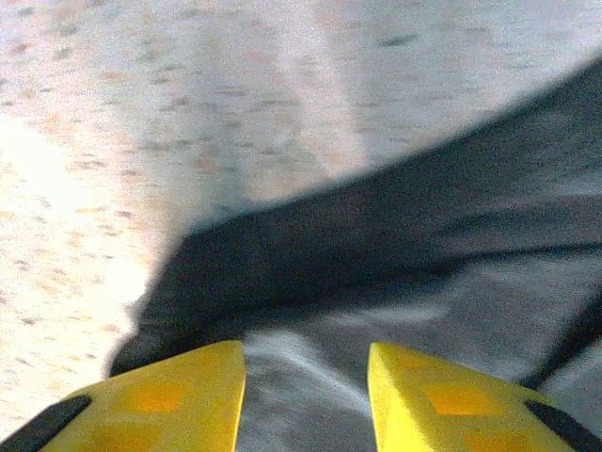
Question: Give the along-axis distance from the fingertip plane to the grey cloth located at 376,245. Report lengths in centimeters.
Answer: 3.3

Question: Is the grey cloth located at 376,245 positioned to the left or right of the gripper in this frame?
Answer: right

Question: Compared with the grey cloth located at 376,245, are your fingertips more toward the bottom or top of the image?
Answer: bottom

